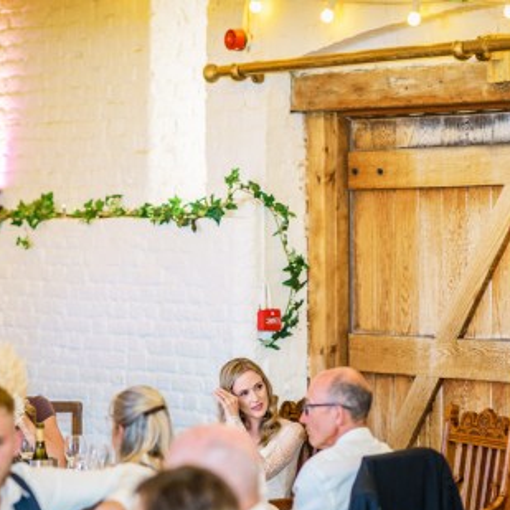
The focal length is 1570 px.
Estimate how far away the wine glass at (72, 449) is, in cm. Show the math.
Edge pixels: (73, 434), (73, 468)
Physical span ~ 12.1 cm
Span in the image = 468 - 434 = 34 px
Distance from the camera = focal length * physical span / span in the image = 1570 * 12.1 / 34 = 558.7 cm
